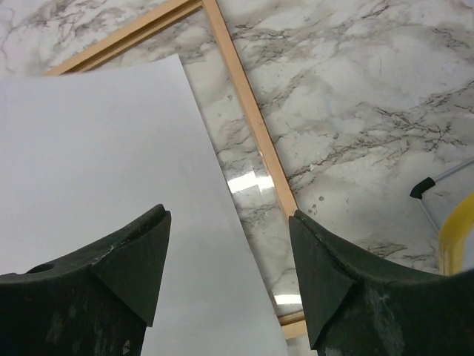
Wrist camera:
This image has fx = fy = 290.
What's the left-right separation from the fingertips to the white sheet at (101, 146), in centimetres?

left: 18.8 cm

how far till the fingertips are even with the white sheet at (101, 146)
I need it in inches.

8.6 in

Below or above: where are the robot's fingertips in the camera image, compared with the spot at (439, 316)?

above

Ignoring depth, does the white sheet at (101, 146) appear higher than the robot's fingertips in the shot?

yes

